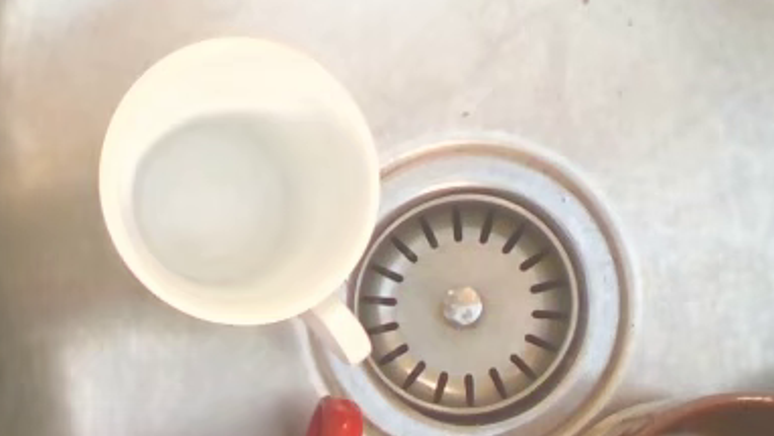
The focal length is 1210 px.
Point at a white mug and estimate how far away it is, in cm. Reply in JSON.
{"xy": [238, 149], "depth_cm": 43.0}
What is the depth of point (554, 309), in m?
0.459
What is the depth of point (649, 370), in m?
0.459
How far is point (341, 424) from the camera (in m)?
0.394
